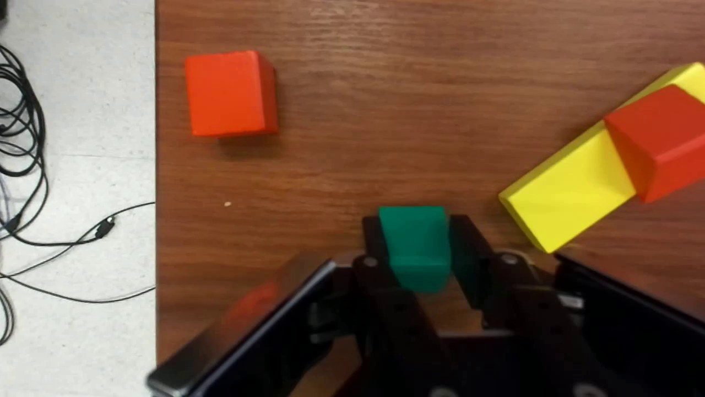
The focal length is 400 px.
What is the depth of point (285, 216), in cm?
19.1
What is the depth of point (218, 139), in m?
0.188
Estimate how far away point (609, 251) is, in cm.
18.7
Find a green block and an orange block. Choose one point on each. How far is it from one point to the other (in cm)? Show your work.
Green block: pixel (415, 225), depth ≈ 17.5 cm
Orange block: pixel (228, 78), depth ≈ 15.3 cm
Difference across the image ≈ 9.3 cm
Depth difference = 17.5 − 15.3 = 2.2 cm
Straight-line distance = √(difference across the image² + depth difference²) = √(9.3² + 2.2²) = 9.6 cm
